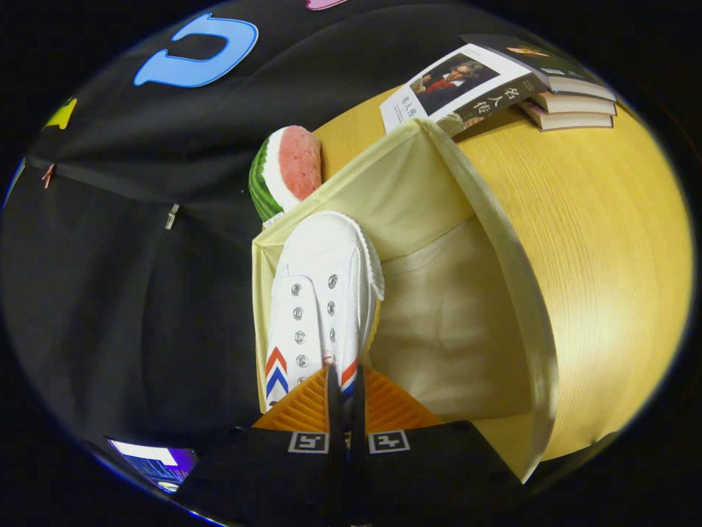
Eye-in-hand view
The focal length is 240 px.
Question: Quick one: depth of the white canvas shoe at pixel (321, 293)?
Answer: 152 mm

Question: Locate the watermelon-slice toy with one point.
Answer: (287, 172)

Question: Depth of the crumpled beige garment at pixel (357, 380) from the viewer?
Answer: Not in this picture

